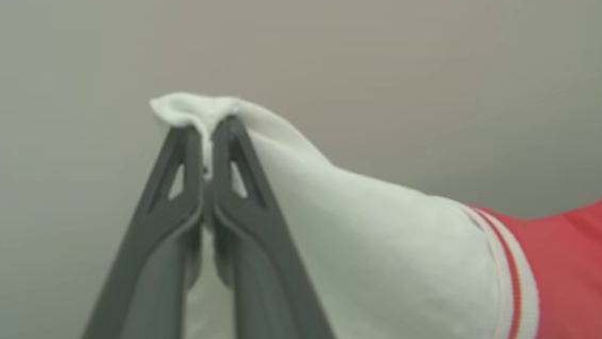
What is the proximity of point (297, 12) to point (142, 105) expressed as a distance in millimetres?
145

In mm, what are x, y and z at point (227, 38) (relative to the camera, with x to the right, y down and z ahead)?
(-56, -103, 396)

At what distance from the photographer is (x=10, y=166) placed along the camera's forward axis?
0.381 m

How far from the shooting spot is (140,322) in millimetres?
63

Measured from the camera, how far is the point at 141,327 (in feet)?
0.205

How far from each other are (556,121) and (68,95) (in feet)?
1.631

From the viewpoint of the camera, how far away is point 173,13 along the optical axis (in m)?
0.367

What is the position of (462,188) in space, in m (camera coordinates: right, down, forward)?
(0.166, 0.016, 0.600)

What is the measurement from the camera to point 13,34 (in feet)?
1.073

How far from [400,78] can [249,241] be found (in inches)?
16.93

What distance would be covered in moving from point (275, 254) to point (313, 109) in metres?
0.396

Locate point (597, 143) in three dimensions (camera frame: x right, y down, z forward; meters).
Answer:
(0.324, -0.033, 0.651)

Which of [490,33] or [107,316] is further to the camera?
[490,33]

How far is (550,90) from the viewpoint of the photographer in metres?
0.573

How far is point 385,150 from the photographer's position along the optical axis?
20.78 inches

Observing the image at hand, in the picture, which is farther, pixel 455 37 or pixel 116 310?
pixel 455 37

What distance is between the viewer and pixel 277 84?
1.434ft

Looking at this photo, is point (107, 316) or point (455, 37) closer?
point (107, 316)

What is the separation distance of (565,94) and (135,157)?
0.441 m

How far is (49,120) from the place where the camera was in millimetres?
373

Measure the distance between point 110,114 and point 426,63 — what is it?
28.4cm
